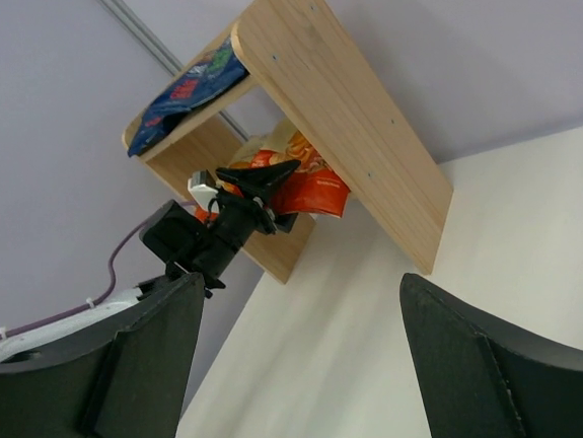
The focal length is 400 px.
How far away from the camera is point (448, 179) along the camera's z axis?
2.591ft

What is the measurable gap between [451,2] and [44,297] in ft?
2.927

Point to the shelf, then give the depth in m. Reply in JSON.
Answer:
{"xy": [352, 115], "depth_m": 0.581}

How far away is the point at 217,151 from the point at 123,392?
0.826 m

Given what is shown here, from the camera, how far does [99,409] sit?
0.246 ft

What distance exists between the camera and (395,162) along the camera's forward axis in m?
0.638

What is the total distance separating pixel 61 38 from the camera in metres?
0.853

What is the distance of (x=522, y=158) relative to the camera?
692 mm

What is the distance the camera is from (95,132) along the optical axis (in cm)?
87.4

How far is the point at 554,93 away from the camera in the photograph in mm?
642

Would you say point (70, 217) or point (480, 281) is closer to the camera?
point (480, 281)

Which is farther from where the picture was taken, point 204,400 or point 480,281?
point 204,400

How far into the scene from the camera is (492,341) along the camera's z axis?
0.263 feet

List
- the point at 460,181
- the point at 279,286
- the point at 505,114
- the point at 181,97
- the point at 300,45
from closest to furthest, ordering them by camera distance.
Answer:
1. the point at 300,45
2. the point at 181,97
3. the point at 505,114
4. the point at 460,181
5. the point at 279,286

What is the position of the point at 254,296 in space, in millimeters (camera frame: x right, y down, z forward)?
(-92, 196, 1005)

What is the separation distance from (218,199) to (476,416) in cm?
53.3

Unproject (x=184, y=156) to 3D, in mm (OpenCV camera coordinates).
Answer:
(-218, -126, 817)

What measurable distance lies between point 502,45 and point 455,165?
0.817 feet
